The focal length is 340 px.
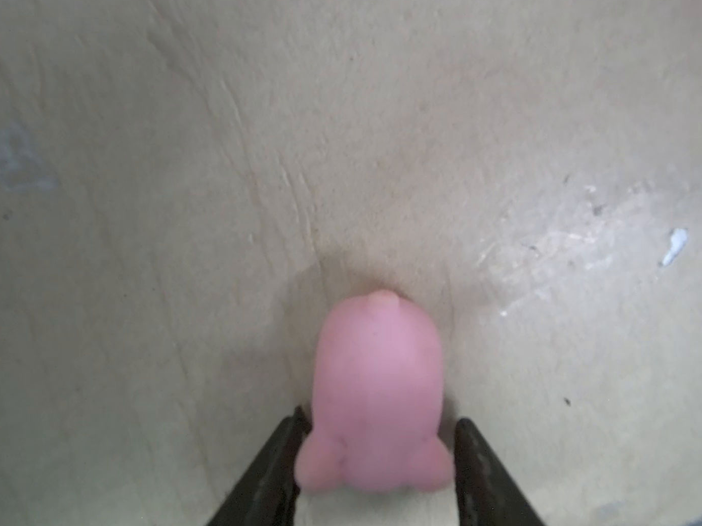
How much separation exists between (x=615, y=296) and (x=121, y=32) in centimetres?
13.8

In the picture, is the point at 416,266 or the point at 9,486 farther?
the point at 9,486

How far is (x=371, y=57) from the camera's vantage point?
7.8 centimetres

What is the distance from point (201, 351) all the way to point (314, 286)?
37 millimetres

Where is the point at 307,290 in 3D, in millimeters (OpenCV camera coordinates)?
(-11, 6, 93)

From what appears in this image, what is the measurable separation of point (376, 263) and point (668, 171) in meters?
0.076

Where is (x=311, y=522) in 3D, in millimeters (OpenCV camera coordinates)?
(-12, 75, 112)

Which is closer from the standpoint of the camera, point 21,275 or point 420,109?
point 420,109

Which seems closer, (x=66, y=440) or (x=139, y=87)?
(x=139, y=87)

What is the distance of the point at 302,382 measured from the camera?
0.100m

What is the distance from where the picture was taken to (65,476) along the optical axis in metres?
0.116

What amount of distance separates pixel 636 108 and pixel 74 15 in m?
0.135

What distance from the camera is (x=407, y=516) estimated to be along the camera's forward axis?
0.354 feet

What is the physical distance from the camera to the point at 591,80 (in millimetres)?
74

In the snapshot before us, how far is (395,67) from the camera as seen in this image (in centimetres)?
7.8

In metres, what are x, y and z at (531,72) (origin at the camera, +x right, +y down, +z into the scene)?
(0.043, -0.042, 0.075)

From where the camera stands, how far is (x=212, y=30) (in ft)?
0.263

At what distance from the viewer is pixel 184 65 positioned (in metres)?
0.083

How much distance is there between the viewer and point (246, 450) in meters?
0.107

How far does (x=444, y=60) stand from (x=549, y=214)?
4.4 centimetres

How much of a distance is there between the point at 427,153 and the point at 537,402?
7.3 centimetres
